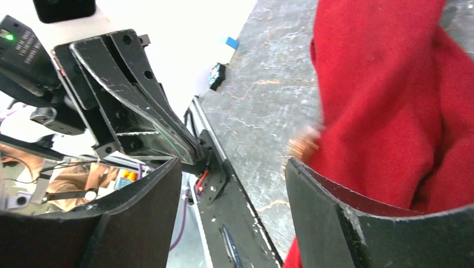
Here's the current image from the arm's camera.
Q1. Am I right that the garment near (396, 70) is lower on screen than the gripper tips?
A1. No

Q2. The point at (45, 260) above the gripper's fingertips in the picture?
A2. No

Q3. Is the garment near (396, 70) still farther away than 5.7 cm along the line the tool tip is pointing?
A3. Yes

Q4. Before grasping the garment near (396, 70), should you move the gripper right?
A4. Yes

